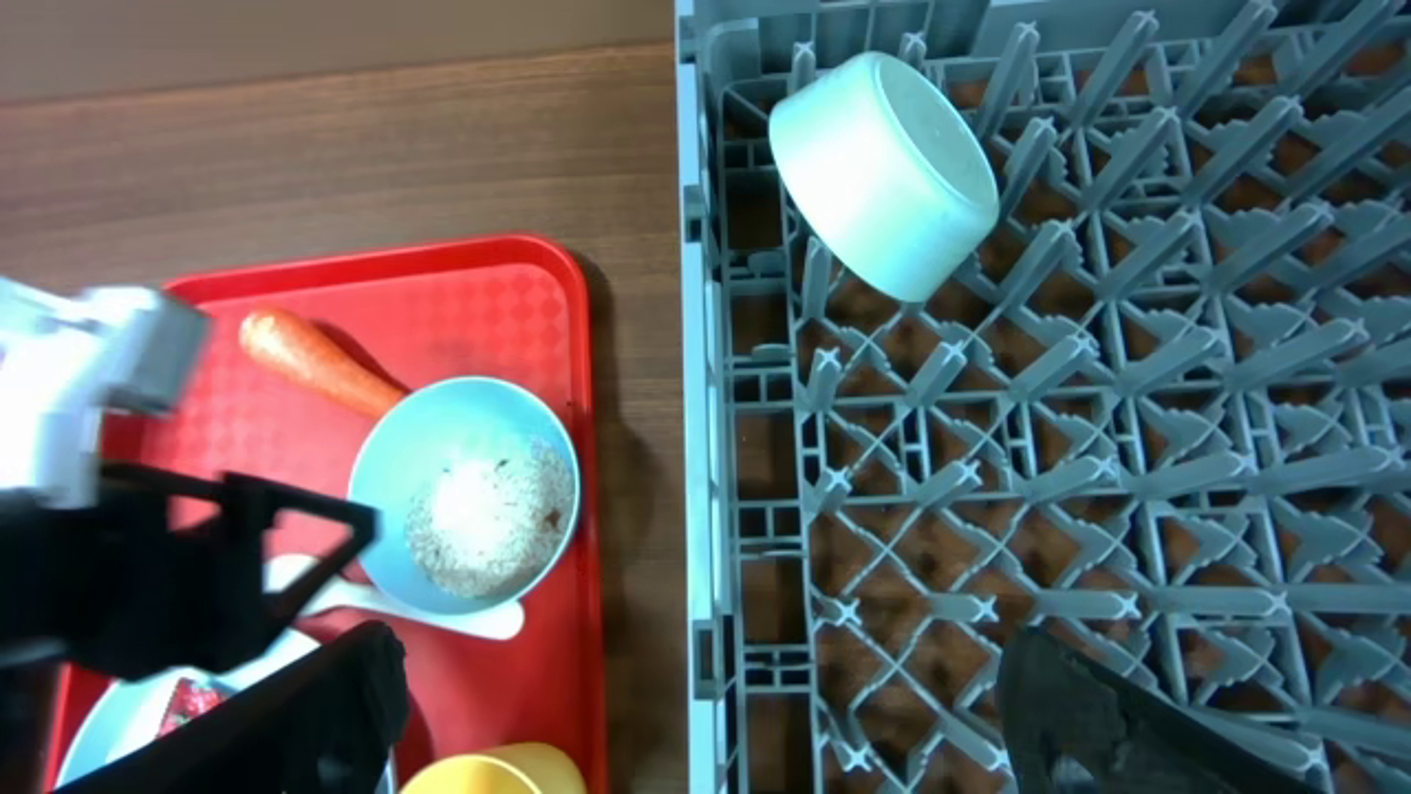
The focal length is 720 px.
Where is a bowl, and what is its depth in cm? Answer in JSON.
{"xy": [464, 406], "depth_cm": 38.2}
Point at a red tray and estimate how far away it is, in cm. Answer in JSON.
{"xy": [448, 309], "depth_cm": 43.1}
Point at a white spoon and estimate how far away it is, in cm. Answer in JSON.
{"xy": [492, 625], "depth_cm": 37.5}
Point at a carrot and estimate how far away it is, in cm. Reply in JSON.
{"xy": [292, 349], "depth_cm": 39.9}
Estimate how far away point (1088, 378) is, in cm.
37.4
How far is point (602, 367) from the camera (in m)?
0.413
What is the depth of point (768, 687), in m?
0.342
